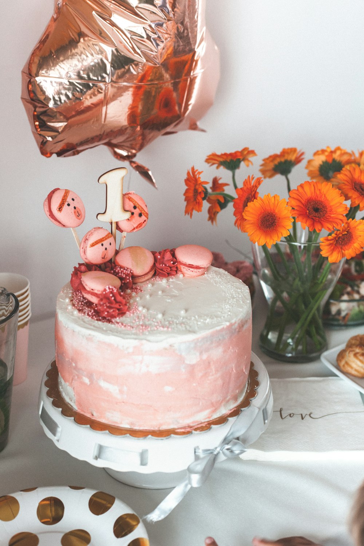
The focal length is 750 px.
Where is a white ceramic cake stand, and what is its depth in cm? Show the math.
Pixel: (148, 449)
Opposite edges: (60, 447), (266, 426)
Size in pixels = √((266 - 60)² + (447 - 426)²) = 207 px
Actual size ≈ 22.9 cm
Distance = focal length · actual size / size in pixels = 750 · 22.9 / 207 = 83.0 cm
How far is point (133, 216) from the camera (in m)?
0.899
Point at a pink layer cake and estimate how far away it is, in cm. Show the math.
Pixel: (159, 353)
Opposite edges: (60, 380), (250, 329)
Size in pixels = √((250 - 60)² + (380 - 329)²) = 197 px
Actual size ≈ 21.6 cm
Distance = focal length · actual size / size in pixels = 750 · 21.6 / 197 = 82.2 cm
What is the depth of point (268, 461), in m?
0.944
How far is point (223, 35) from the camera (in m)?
1.228
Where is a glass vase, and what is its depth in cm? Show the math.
Pixel: (294, 298)
Opposite edges: (294, 242), (294, 361)
Size in pixels = 361 - 242 = 119 px
Actual size ≈ 17.8 cm
Distance = focal length · actual size / size in pixels = 750 · 17.8 / 119 = 112.2 cm
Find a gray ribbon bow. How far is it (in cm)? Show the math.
Pixel: (208, 462)
Opposite edges: (148, 522), (258, 410)
Size in pixels = √((258 - 148)² + (522 - 410)²) = 157 px
Actual size ≈ 17.4 cm
Distance = focal length · actual size / size in pixels = 750 · 17.4 / 157 = 83.1 cm
